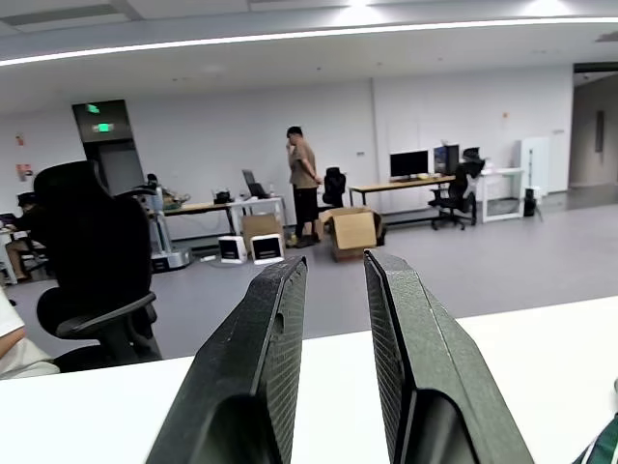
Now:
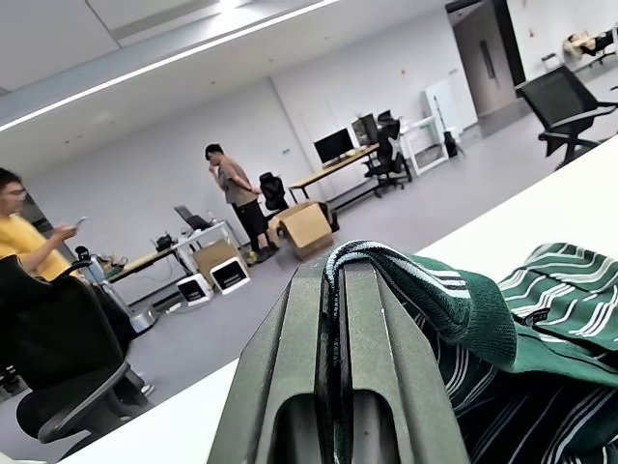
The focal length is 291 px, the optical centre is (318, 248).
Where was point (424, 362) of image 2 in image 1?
on the gripper
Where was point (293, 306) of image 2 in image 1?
moved
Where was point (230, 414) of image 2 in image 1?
on the gripper
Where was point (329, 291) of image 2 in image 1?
on the gripper
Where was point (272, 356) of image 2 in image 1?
on the gripper
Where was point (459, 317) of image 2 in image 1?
out of view
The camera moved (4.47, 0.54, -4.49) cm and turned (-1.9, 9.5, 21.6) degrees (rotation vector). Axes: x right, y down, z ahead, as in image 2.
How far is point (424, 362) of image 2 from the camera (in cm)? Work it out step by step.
Match in image 1: it moves with the camera, so can't triangulate
Depth by eye: about 5.9 cm
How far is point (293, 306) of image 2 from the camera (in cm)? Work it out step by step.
Match in image 1: it moved, so can't triangulate
Depth by eye: about 7.2 cm
